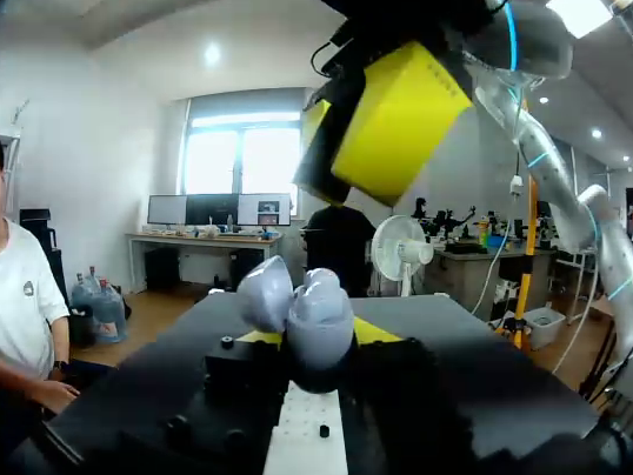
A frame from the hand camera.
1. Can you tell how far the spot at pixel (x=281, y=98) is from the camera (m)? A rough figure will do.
2.70 meters
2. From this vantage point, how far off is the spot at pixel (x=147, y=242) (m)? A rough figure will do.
2.61 meters
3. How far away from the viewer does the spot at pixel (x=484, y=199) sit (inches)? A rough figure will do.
104 inches
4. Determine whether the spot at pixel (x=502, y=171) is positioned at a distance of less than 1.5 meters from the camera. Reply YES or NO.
NO
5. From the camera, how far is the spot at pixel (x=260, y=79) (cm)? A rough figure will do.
238 centimeters
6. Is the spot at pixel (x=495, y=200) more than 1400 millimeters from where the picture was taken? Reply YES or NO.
YES
